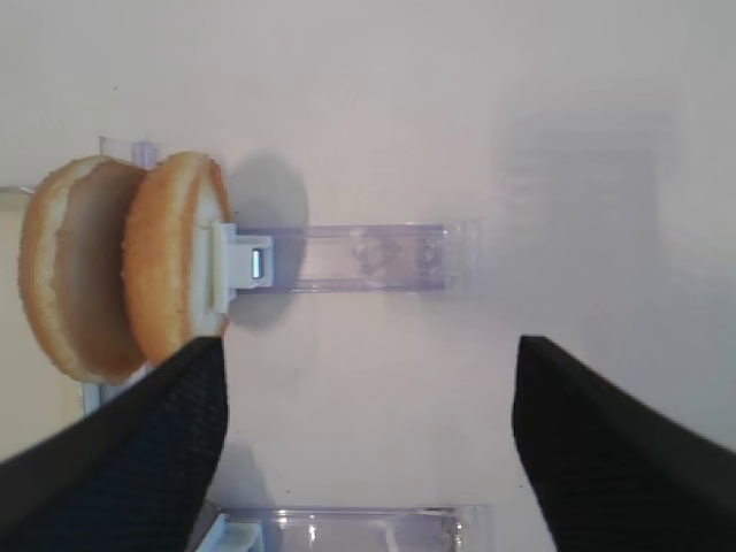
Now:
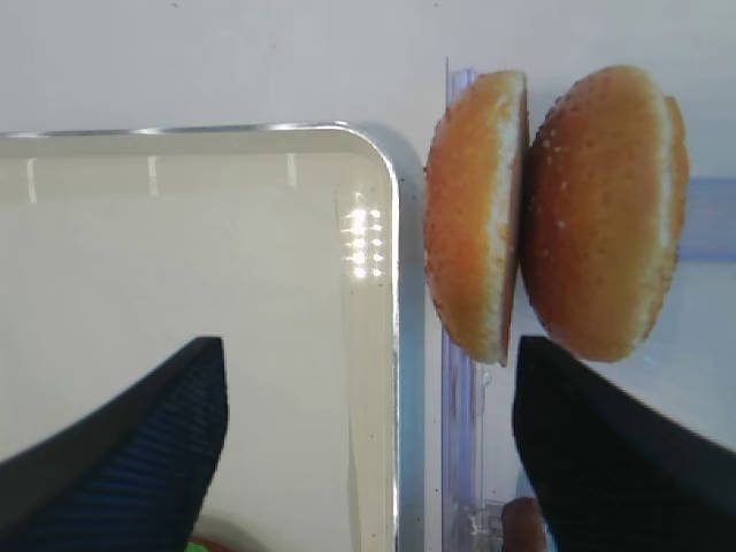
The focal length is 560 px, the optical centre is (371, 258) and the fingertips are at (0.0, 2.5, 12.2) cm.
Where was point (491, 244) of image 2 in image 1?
[42, 293]
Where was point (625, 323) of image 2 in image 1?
[160, 344]
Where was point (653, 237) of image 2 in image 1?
[165, 282]
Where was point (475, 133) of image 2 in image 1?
[36, 209]
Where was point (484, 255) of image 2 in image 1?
[39, 301]
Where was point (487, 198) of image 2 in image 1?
[36, 258]
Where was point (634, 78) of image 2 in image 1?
[174, 164]
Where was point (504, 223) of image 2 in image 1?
[51, 277]
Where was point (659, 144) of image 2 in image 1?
[170, 215]
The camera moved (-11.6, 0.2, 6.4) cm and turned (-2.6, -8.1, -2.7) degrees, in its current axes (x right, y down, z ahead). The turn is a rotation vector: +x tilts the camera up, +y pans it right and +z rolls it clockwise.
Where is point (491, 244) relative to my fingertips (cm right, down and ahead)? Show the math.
In image 1: (42, 293)
Lens distortion: small
Corrected for the turn = (42, 293) rotated by (2.6, 8.1, 2.7) degrees = (141, 253)
Shift in x = 141 − 491 = -350 px
Pixels from centre = 141 − 371 = -230 px
Depth = (focal length × move right − pixels from centre × move ahead) / shift = (560 × (-11.6) − (-230) × 6.4) / (-350) = (-6496 − (-1472)) / (-350) = -5024 / (-350) = 14.4 cm
Right of the camera = (x − centre x) × depth / focal length = (491 − 371) × 14.4 / 560 = 3.1 cm
Down from the camera = (y − centre y) × depth / focal length = (244 − 258) × 14.4 / 560 = -0.4 cm
Offset = (right, down, depth) − fingertips = (3.1, -0.4, 14.4) − (0.0, 2.5, 12.2) = (3.1, -2.9, 2.2) cm
Is that point where the fingertips would close? no
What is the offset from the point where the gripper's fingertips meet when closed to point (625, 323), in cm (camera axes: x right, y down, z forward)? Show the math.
In image 1: (160, 344)
Lens distortion: small
Corrected for the turn = (160, 344) rotated by (2.6, 8.1, 2.7) degrees = (244, 307)
Shift in x = 244 − 625 = -381 px
Pixels from centre = 244 − 371 = -127 px
Depth = (focal length × move right − pixels from centre × move ahead) / shift = (560 × (-11.6) − (-127) × 6.4) / (-381) = (-6496 − (-812.8)) / (-381) = -5683.2 / (-381) = 14.9 cm
Right of the camera = (x − centre x) × depth / focal length = (625 − 371) × 14.9 / 560 = 6.8 cm
Down from the camera = (y − centre y) × depth / focal length = (323 − 258) × 14.9 / 560 = 1.7 cm
Offset = (right, down, depth) − fingertips = (6.8, 1.7, 14.9) − (0.0, 2.5, 12.2) = (6.8, -0.8, 2.7) cm
Is that point where the fingertips would close? no
